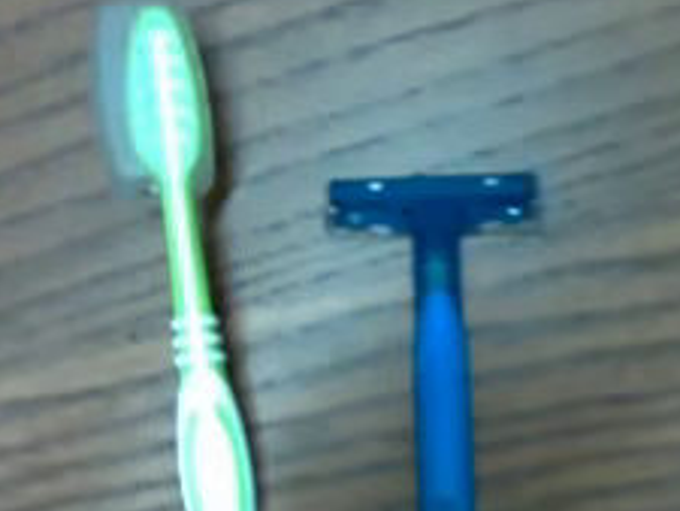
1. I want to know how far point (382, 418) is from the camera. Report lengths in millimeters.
197 millimeters
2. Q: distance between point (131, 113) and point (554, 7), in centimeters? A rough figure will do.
8 centimeters
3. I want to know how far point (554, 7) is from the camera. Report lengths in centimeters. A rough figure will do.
20 centimeters
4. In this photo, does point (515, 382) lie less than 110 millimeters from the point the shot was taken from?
No
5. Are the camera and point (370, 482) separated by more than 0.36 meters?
No
